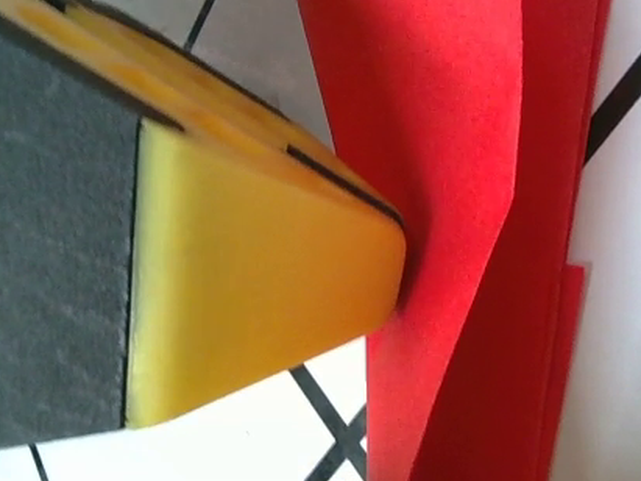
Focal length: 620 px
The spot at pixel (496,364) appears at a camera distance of 8.2 cm.
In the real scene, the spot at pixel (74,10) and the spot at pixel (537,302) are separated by 8.4 cm, point to point.
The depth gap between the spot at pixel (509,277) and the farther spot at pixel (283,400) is 3.6 cm.
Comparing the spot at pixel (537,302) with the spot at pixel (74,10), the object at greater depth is the spot at pixel (74,10).
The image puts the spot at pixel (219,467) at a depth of 13.1 cm.
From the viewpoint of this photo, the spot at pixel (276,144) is 9.1 cm away.
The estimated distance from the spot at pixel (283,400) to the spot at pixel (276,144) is 5.3 cm.
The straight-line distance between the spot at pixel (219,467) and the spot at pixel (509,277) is 8.0 cm.
